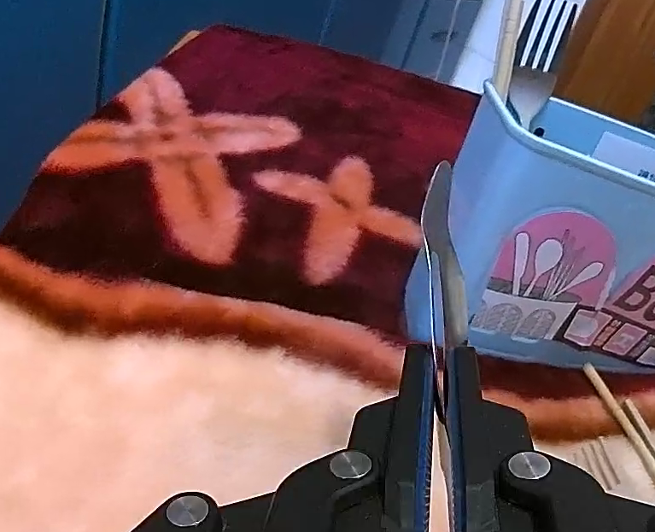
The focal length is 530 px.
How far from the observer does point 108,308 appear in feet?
0.657

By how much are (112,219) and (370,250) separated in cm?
13.0

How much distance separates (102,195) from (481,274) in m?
0.184

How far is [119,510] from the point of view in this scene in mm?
145

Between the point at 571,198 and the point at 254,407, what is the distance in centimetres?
13.8

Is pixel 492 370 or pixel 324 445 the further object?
pixel 492 370

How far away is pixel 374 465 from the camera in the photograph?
0.271 ft

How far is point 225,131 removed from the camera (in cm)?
31.5

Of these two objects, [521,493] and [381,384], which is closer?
[521,493]

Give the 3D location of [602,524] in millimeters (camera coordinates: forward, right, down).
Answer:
(61, 37, 38)

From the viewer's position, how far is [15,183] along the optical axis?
59.2 cm

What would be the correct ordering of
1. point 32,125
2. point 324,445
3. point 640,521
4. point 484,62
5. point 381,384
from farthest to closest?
point 484,62 → point 32,125 → point 381,384 → point 324,445 → point 640,521

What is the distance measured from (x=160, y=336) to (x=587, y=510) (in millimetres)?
167

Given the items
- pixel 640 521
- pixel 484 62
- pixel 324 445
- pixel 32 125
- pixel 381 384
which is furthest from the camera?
pixel 484 62

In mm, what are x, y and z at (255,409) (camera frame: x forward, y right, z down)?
(185, -27, 51)

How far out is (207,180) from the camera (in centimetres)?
27.7

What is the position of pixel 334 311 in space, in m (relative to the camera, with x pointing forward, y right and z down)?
(0.235, 0.003, 0.020)

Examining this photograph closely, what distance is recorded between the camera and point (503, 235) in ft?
0.633

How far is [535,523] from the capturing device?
0.070m

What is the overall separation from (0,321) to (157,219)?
9.4cm

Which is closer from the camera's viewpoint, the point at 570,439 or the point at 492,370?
the point at 570,439

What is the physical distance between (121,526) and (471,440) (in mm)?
117

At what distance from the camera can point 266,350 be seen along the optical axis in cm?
20.5
